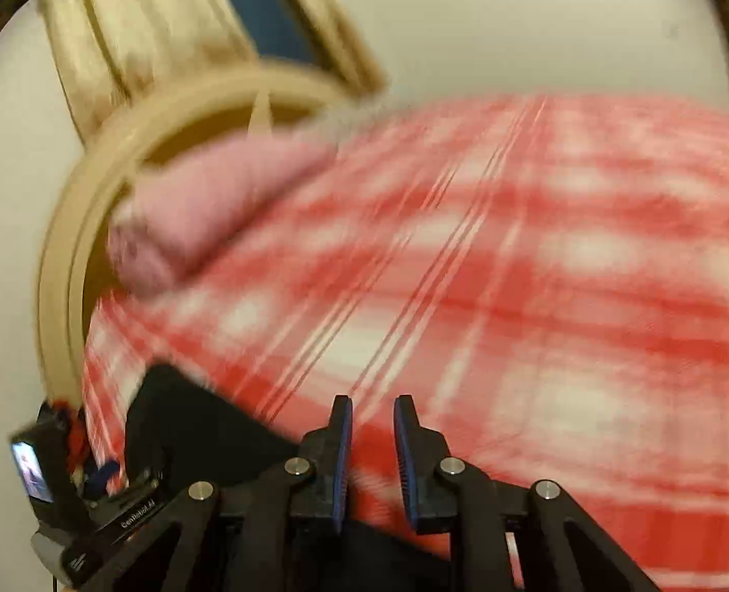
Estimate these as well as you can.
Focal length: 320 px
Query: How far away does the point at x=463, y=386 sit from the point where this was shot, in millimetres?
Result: Depth: 185 mm.
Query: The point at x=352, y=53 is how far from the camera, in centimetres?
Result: Its depth is about 139.0 cm.
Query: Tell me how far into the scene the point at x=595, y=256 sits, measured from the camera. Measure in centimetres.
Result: I'd estimate 22.6 cm.
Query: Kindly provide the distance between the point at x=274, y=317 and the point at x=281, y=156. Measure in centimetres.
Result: Approximately 54.0 cm.
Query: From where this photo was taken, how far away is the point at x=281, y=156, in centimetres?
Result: Maybe 70.3 cm.
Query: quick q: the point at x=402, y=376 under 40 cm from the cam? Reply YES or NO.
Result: YES
